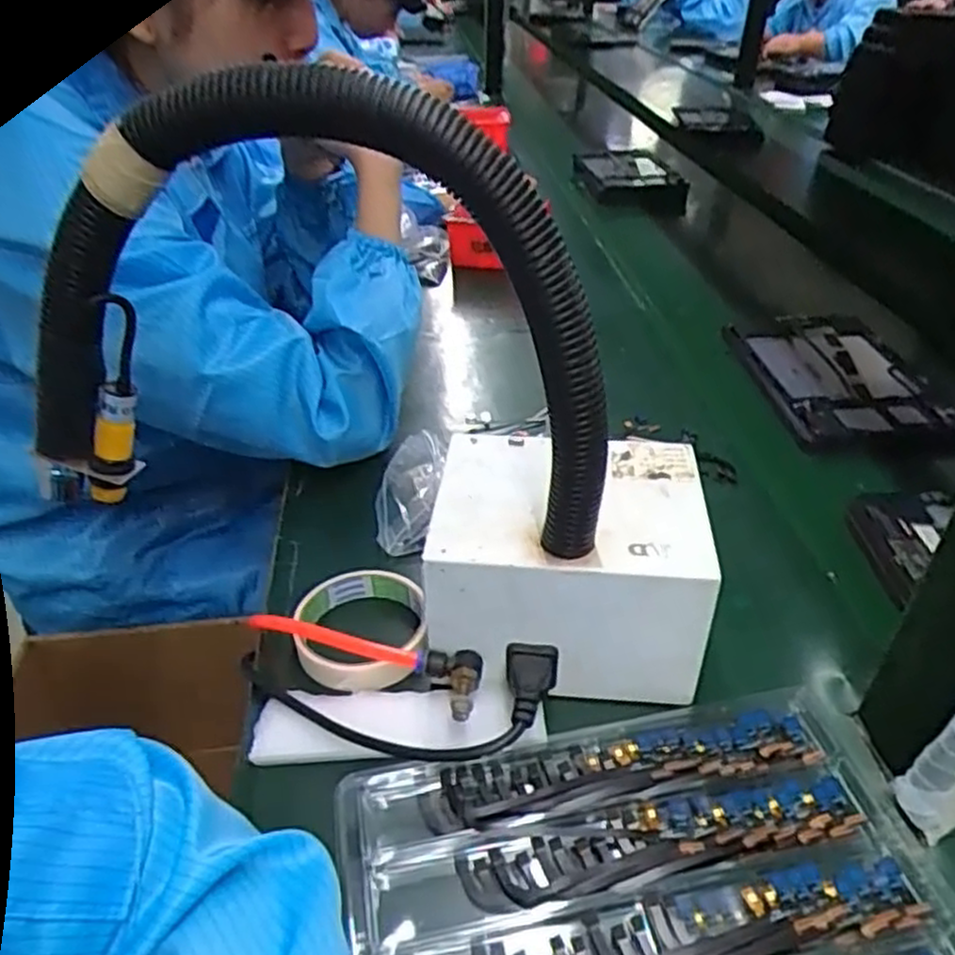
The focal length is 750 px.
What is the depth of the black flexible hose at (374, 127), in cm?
35.4
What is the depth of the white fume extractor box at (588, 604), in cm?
46.1
